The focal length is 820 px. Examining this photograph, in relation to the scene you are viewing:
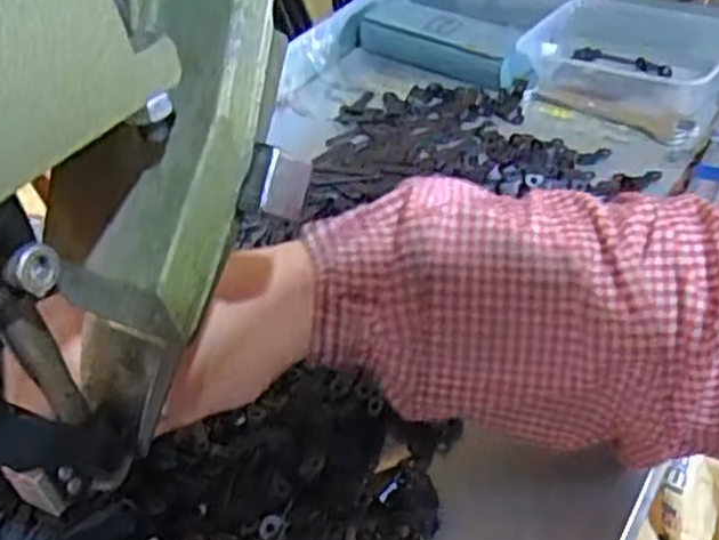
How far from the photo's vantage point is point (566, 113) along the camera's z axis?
648 millimetres

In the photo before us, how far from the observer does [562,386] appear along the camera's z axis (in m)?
0.319

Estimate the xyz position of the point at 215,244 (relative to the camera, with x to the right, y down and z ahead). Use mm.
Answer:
(-41, -7, 250)

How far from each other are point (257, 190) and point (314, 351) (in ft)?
0.308

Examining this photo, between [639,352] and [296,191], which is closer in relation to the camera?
[296,191]

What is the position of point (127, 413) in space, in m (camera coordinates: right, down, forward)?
(-0.076, 0.049, 0.281)

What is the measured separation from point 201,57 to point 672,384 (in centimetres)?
21.0

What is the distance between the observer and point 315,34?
74.6 centimetres

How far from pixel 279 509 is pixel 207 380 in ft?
0.289

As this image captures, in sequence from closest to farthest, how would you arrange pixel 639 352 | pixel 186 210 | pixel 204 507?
pixel 186 210 < pixel 639 352 < pixel 204 507

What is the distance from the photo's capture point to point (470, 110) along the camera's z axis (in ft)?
2.162

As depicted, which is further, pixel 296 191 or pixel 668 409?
pixel 668 409

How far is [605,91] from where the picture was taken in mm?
648

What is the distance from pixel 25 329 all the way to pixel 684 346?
0.229 metres

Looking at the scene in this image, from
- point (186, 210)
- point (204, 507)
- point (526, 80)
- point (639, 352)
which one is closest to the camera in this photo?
point (186, 210)

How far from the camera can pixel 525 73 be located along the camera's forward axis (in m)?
0.680

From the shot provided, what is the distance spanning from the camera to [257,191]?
0.824ft

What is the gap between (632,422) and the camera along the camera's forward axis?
31.7 centimetres

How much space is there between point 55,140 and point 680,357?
23.0 cm

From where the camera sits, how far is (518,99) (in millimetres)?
667

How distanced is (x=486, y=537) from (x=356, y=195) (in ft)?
0.924

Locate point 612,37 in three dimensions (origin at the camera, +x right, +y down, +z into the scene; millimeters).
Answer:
(220, -200, 713)

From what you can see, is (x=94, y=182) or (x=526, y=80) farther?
(x=526, y=80)
